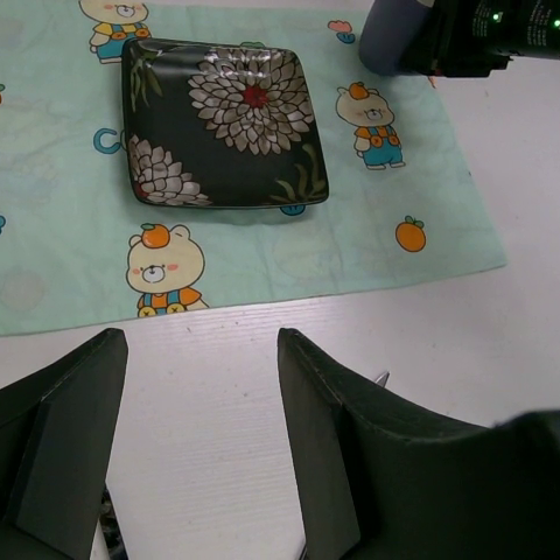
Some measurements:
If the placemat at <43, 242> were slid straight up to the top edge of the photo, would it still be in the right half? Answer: no
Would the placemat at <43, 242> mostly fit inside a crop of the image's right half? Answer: no
